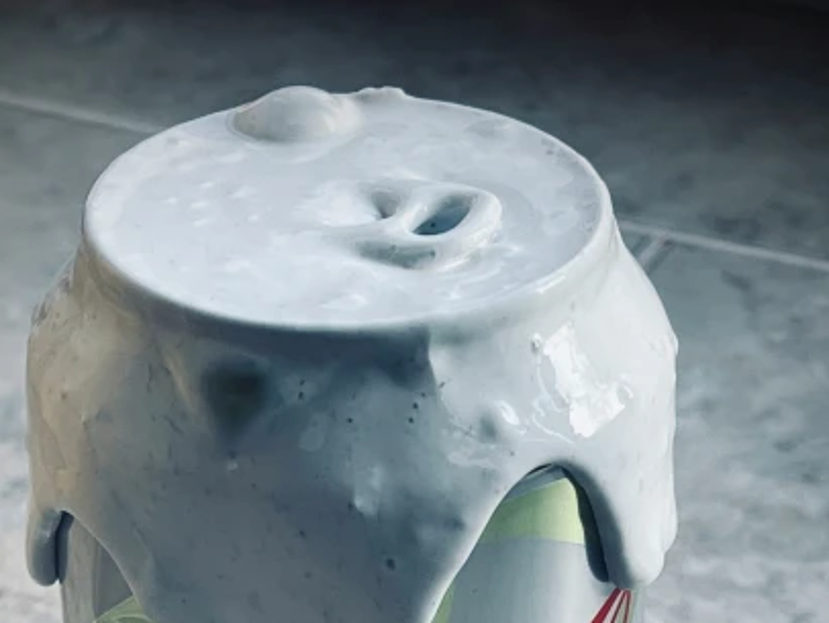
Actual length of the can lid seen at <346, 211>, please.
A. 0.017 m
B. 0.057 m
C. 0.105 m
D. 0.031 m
B
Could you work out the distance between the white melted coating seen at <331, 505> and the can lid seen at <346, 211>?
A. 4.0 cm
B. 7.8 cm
A
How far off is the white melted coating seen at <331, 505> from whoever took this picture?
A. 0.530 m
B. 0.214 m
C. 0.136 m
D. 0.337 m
D
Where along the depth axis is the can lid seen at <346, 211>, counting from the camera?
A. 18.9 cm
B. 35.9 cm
B
